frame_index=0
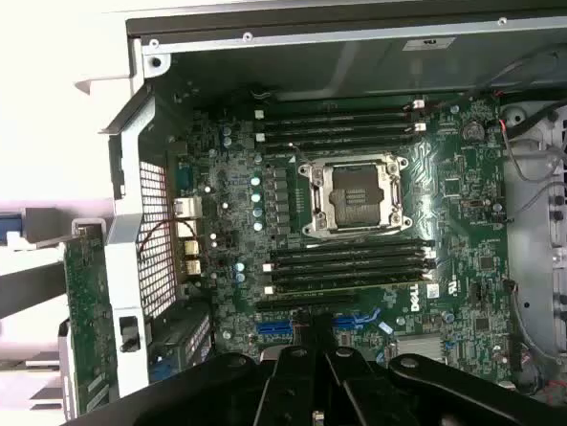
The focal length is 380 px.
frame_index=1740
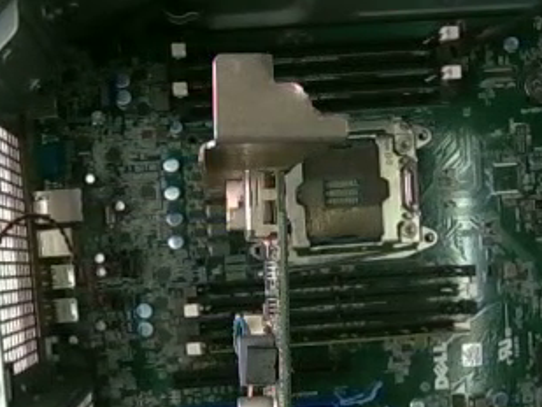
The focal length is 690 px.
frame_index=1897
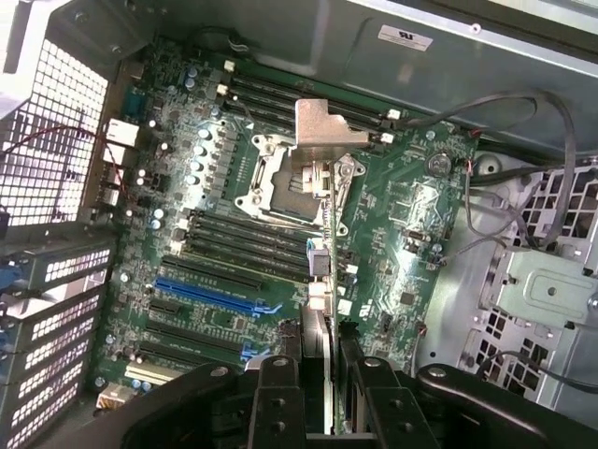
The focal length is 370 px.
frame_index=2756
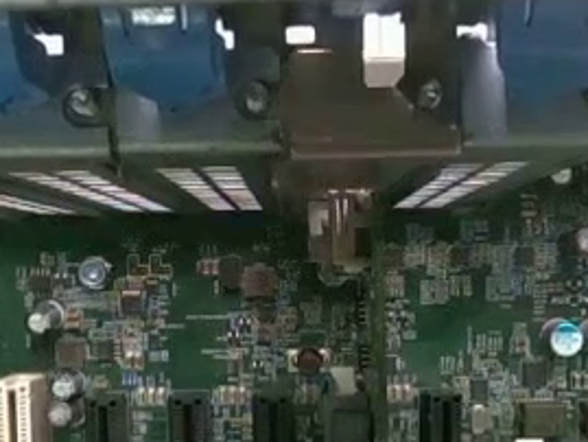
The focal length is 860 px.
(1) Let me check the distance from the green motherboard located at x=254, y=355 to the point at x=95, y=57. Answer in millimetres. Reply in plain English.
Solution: About 120 millimeters.
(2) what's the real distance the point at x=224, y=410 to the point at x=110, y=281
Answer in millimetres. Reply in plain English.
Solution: Looks like 42 millimeters.
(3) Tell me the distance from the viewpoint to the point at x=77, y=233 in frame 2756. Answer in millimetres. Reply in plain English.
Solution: 212 millimeters.
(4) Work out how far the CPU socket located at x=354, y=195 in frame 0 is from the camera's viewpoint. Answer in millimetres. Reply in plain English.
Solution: It's about 346 millimeters away.
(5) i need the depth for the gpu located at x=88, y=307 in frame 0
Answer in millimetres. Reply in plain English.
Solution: It's 312 millimeters away.
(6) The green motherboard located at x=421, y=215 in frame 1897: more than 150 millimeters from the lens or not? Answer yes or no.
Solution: yes
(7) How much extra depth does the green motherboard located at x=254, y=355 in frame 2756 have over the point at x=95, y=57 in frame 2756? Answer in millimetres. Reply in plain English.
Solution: Close to 107 millimeters.
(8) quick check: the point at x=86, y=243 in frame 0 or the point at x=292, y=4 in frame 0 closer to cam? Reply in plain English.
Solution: I'd say the point at x=292, y=4 in frame 0.
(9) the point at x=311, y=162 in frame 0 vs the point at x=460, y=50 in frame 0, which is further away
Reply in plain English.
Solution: The point at x=311, y=162 in frame 0.
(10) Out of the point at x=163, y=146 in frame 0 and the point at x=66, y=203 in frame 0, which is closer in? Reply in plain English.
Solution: The point at x=163, y=146 in frame 0 is nearer.
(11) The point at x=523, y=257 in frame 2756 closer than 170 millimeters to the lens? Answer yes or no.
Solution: no
